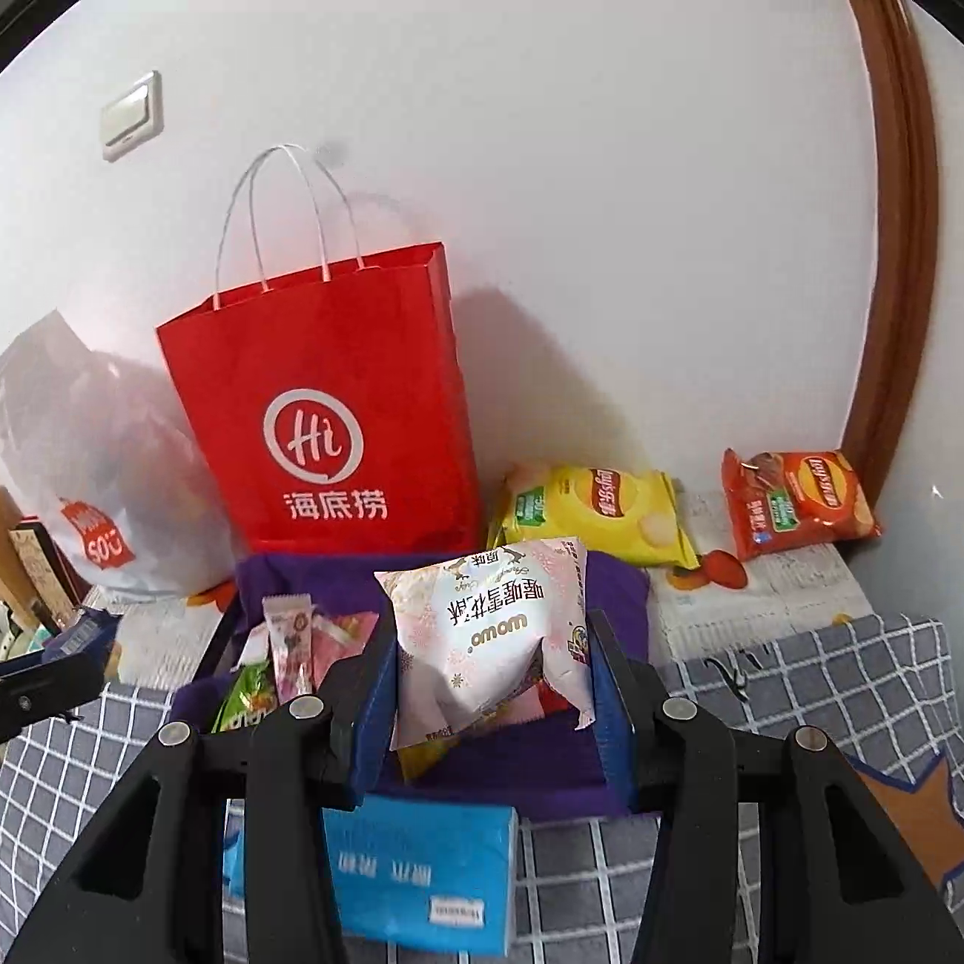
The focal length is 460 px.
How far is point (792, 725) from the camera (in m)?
0.25
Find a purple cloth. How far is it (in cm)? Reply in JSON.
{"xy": [540, 767], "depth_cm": 26.1}
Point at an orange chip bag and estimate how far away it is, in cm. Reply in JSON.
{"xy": [787, 500], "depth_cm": 39.3}
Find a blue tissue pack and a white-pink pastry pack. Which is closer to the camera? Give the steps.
Blue tissue pack: pixel (420, 875), depth ≈ 16.8 cm
White-pink pastry pack: pixel (482, 621), depth ≈ 10.2 cm
Compare the depths: 10.2 < 16.8
Answer: white-pink pastry pack
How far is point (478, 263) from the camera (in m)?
0.36
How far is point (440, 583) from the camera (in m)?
0.11
